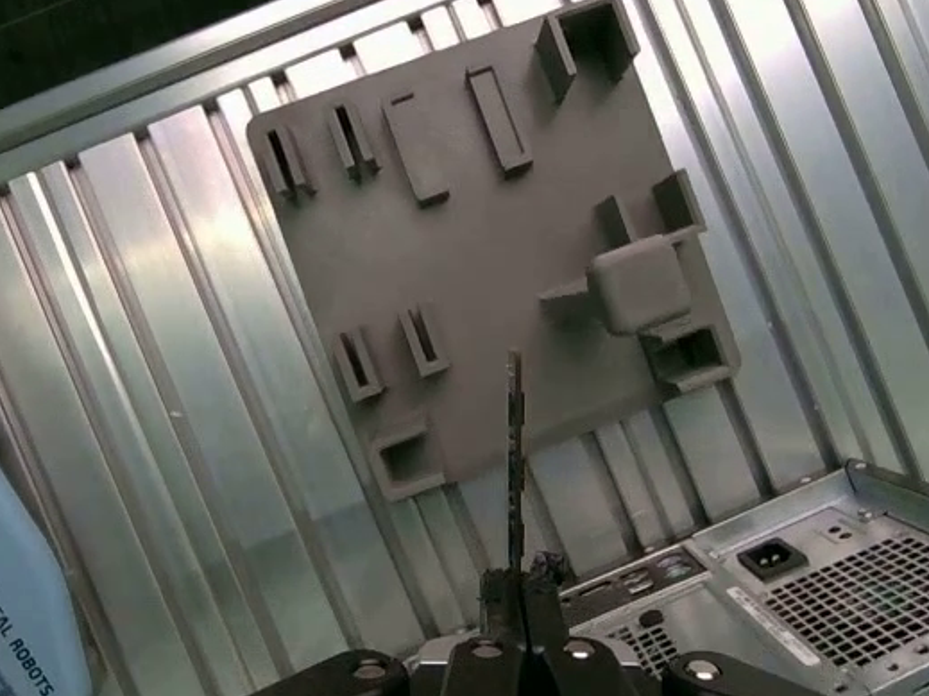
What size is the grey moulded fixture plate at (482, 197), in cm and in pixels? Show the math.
Real size ~ 21.5 cm
Edges: (429, 56), (569, 435)
Size in pixels = sqrt((569 - 429)**2 + (435 - 56)**2) = 404 px
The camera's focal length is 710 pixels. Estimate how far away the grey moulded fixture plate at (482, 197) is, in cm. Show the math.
Distance from the camera = focal length * real size / size in pixels = 710 * 21.5 / 404 = 37.8 cm
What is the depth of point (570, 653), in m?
0.112
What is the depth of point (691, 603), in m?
0.310
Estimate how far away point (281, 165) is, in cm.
36.0
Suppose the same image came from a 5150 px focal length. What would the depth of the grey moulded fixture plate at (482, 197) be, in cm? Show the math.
Distance from the camera = focal length * real size / size in pixels = 5150 * 21.5 / 404 = 274.1 cm
